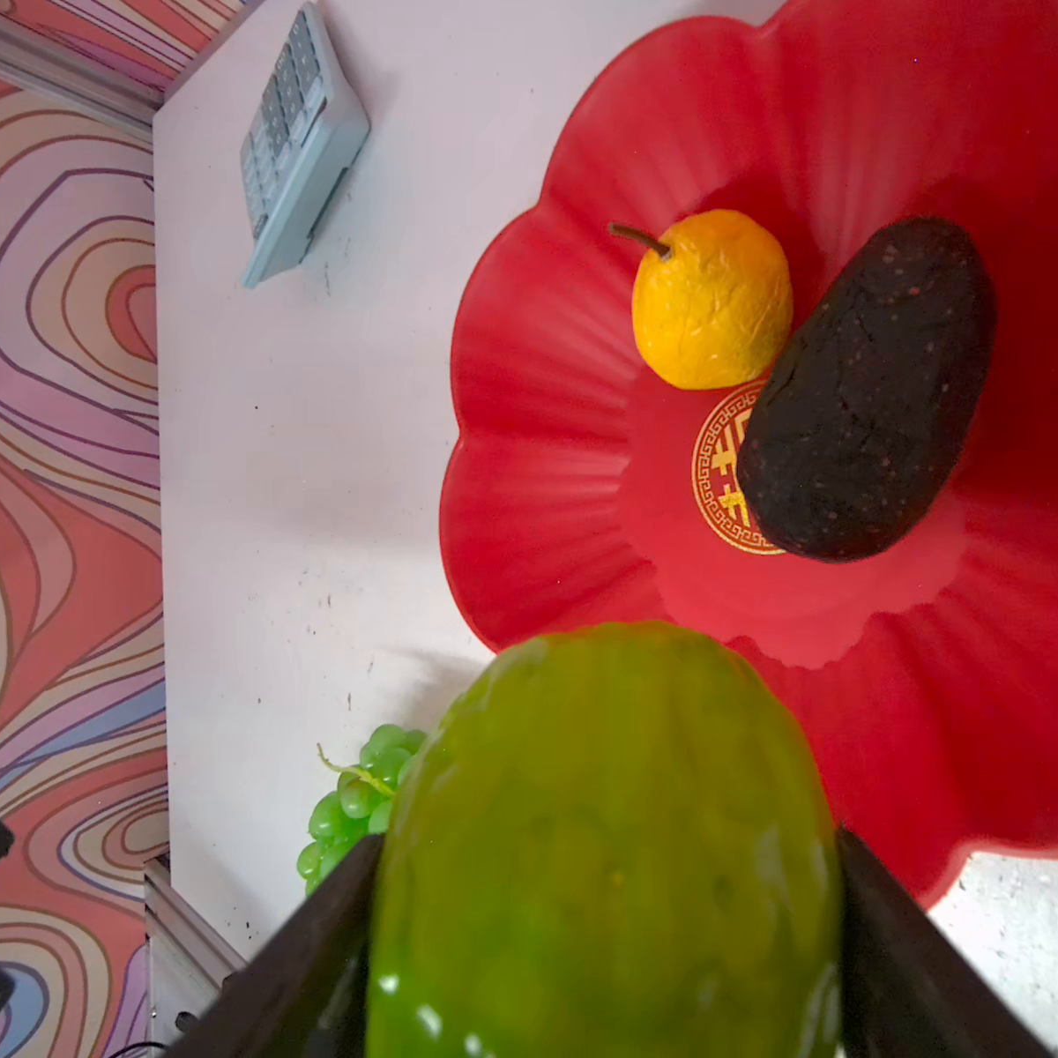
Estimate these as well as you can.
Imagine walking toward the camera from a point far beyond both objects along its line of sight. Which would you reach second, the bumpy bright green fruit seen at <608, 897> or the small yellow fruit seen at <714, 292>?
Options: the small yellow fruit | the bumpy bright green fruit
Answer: the bumpy bright green fruit
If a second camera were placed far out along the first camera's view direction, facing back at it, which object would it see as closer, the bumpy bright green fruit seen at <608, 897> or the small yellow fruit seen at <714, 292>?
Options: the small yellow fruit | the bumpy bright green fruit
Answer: the small yellow fruit
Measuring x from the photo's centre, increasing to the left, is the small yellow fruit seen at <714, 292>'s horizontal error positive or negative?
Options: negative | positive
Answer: negative
